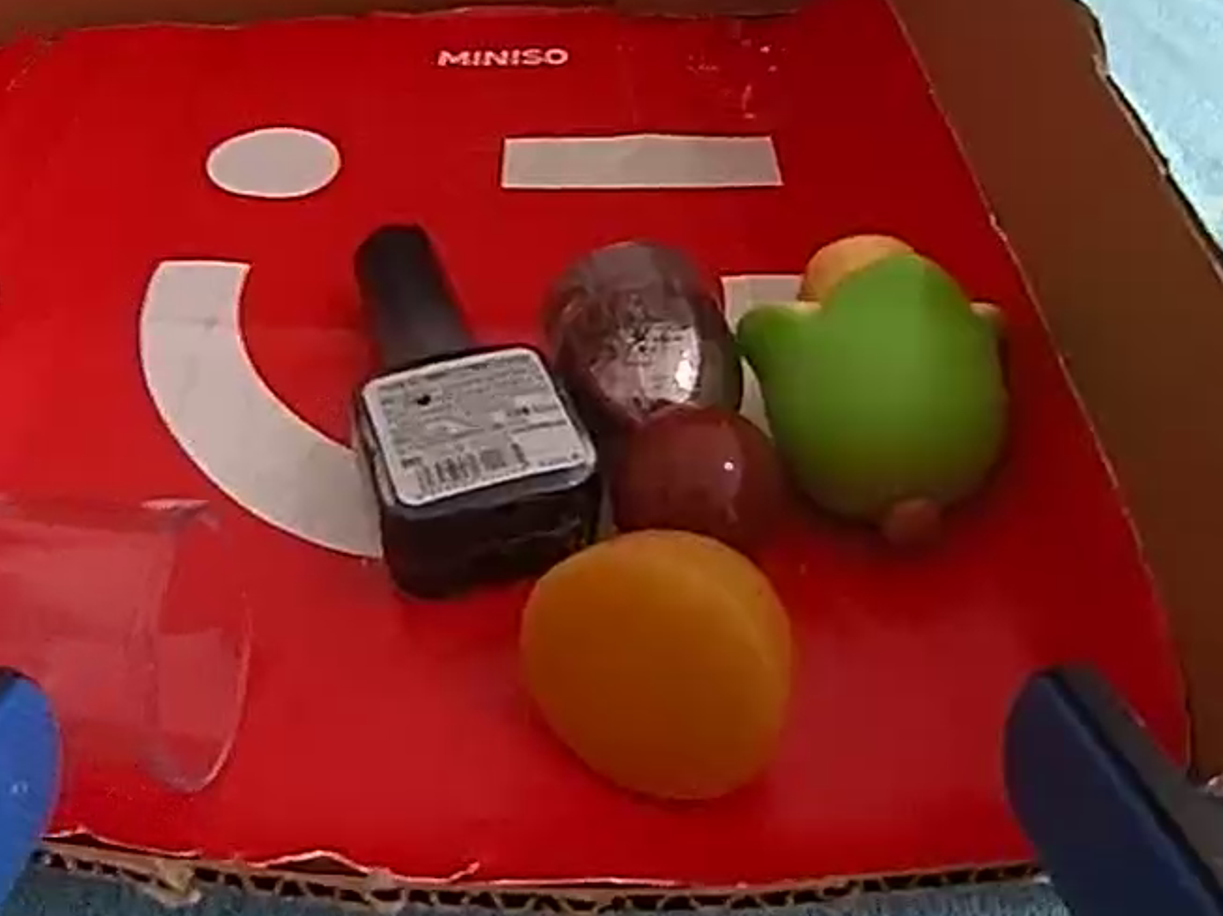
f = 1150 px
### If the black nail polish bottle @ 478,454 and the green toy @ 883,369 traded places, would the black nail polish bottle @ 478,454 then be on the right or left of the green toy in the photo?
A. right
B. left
A

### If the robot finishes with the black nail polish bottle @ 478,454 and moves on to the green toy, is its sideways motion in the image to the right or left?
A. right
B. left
A

